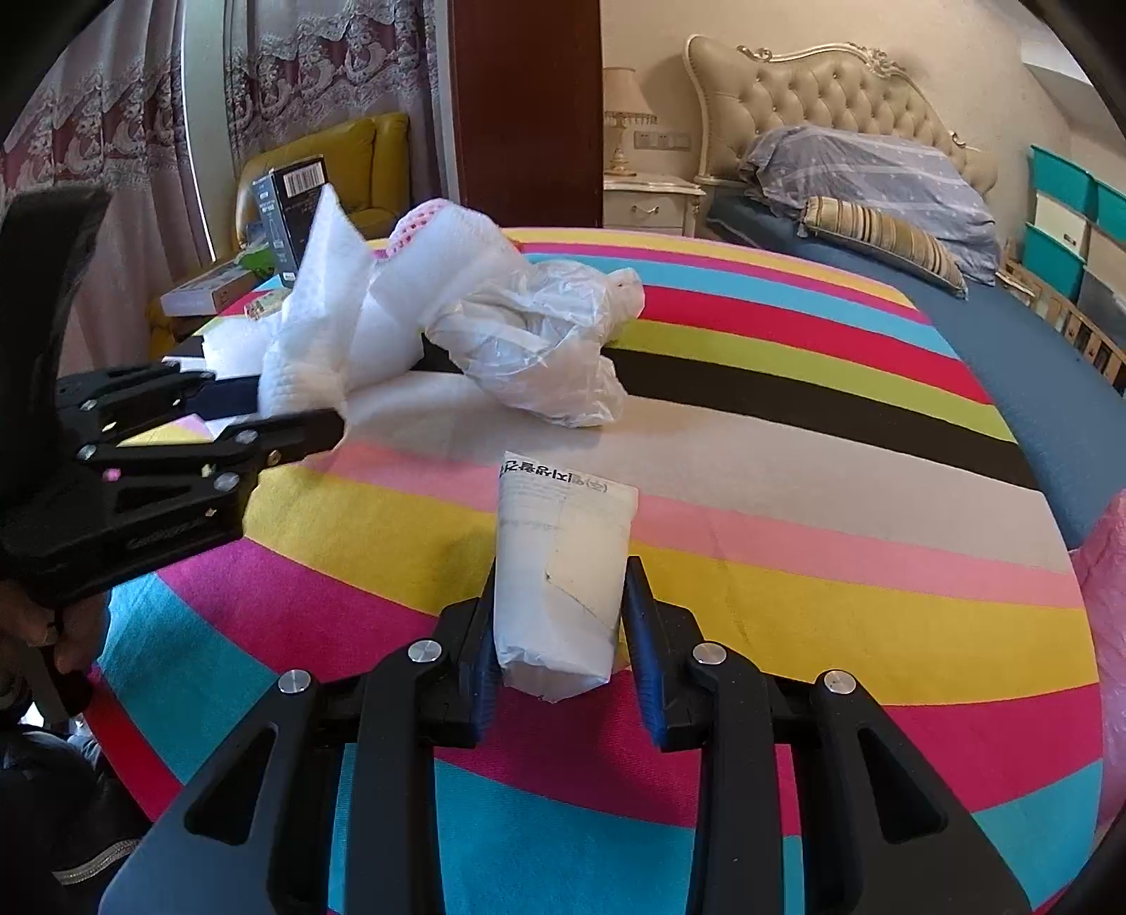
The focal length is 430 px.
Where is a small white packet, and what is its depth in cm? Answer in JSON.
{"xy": [564, 564], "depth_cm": 10.0}
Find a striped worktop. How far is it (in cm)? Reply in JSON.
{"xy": [845, 599], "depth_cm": 12.0}
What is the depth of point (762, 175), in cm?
119.9
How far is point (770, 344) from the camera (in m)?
0.241
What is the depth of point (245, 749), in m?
0.045
